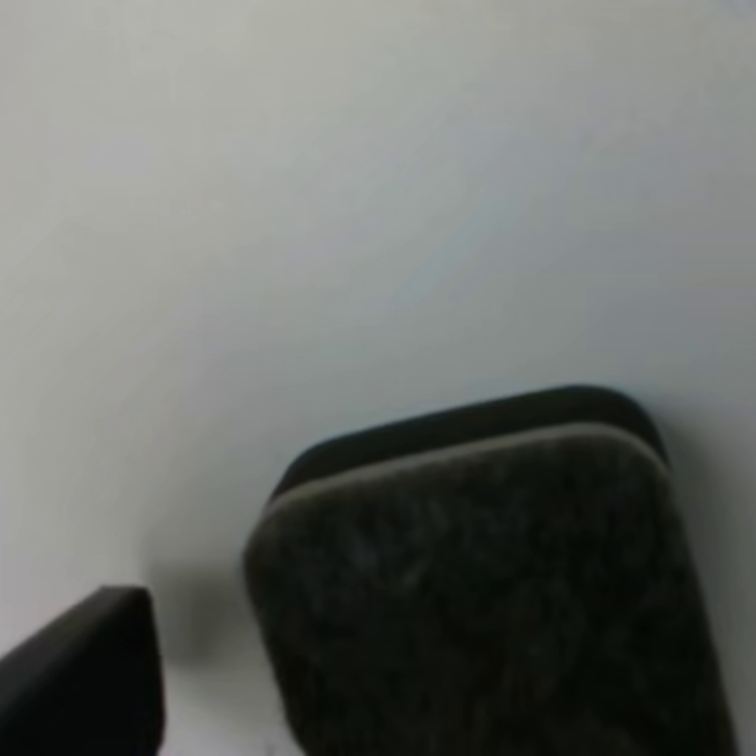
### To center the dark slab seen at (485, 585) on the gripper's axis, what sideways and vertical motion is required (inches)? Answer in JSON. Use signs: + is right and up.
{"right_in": -0.2, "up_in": 0.6}

